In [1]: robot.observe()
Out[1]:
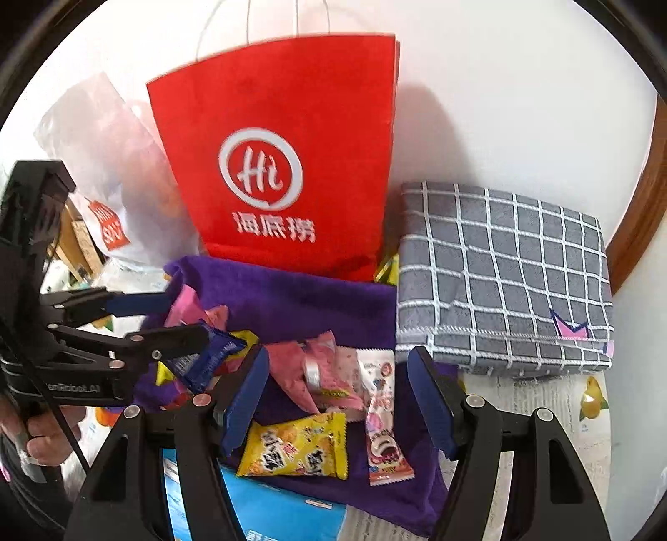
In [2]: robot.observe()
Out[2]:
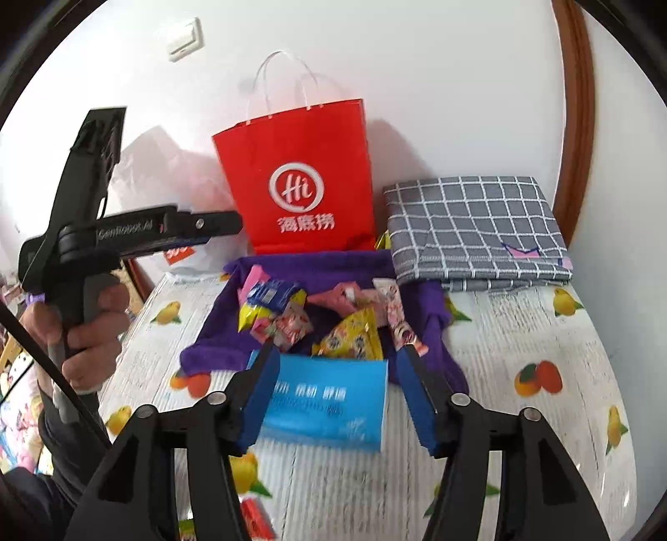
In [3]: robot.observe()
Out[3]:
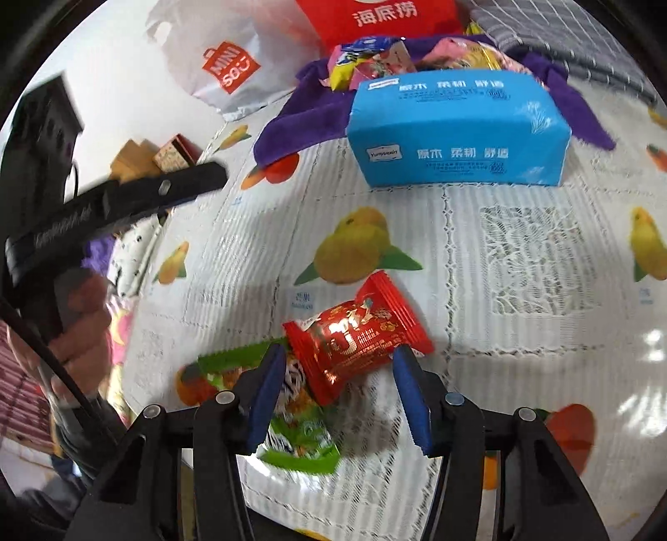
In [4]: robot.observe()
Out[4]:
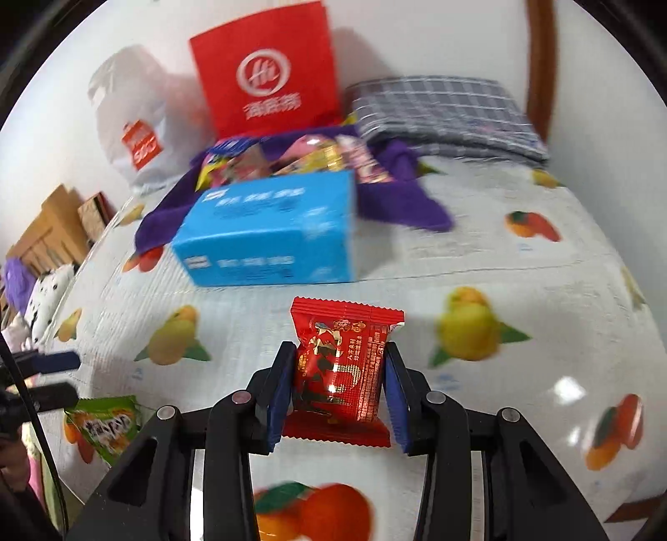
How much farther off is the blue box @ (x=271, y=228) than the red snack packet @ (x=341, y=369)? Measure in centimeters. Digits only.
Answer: 7.1
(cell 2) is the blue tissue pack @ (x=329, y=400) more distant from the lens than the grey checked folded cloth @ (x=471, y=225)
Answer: no
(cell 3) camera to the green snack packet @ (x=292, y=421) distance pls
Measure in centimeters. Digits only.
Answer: 11.0
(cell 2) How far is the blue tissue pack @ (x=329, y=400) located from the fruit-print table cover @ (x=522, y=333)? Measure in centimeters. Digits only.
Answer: 28.5
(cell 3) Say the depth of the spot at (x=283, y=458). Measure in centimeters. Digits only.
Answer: 10.8
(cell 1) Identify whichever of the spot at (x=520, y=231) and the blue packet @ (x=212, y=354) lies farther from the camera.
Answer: spot at (x=520, y=231)
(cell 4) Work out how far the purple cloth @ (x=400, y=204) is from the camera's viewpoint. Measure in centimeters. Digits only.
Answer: 23.7
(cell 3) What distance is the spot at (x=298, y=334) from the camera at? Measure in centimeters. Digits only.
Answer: 14.3
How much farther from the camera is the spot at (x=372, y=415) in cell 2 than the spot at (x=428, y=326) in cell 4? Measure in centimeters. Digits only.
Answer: 3.6
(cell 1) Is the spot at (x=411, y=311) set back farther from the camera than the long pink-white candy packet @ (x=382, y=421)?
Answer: yes
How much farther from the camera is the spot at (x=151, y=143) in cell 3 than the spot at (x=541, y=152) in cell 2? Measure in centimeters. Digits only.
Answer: 26.2
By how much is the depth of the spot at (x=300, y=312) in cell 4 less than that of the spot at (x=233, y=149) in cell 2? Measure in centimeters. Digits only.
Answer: 20.4
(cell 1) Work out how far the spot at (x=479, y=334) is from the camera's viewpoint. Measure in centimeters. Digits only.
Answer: 21.1
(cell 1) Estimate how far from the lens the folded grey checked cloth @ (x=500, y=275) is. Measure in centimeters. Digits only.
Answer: 24.9
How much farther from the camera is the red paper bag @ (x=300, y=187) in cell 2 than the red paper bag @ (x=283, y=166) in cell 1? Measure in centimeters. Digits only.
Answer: 17.0
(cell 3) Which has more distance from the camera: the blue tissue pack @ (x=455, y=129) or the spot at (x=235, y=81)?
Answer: spot at (x=235, y=81)
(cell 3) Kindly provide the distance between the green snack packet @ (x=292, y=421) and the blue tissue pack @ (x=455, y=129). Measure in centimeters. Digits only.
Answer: 18.7
